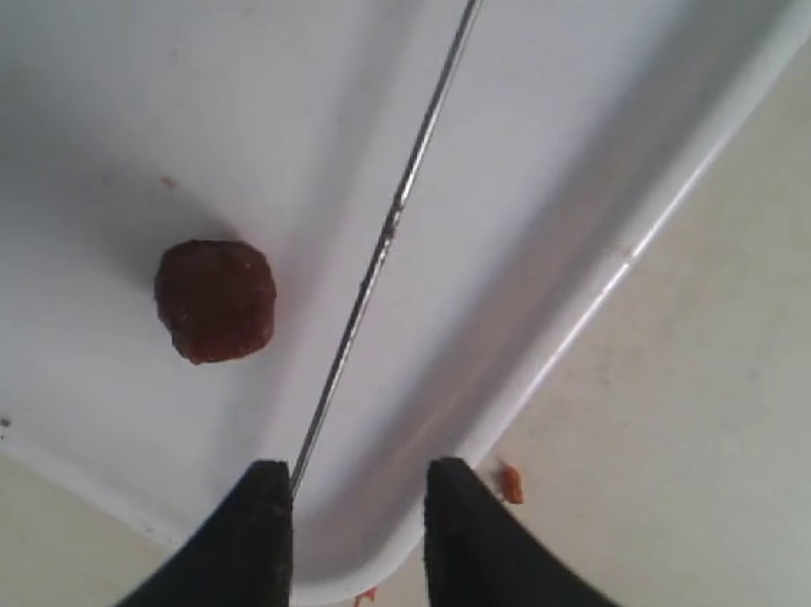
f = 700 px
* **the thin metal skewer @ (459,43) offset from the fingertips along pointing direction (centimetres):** 5.0
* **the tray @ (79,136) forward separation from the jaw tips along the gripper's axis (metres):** 0.058
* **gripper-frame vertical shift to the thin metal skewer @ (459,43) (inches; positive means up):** 3.0
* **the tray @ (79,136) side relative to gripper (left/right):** left
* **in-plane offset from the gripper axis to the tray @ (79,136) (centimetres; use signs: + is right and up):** (-6.0, 5.6)
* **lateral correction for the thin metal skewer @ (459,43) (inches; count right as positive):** 0.8
